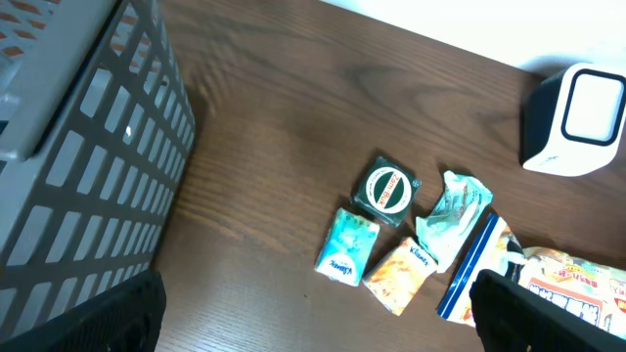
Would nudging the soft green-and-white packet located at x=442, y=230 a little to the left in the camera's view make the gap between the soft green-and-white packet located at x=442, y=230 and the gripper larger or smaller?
smaller
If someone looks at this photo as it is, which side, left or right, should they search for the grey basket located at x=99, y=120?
left
